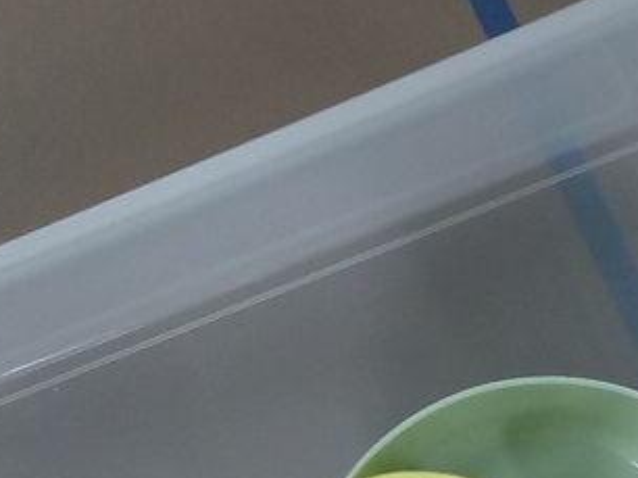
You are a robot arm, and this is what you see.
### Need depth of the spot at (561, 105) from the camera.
24.6 cm

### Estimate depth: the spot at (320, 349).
28.4 cm

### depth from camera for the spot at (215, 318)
29.0 cm

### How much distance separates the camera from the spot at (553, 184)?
27.8 cm

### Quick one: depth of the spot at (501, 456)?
27.0 cm

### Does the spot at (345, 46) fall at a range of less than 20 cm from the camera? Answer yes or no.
No

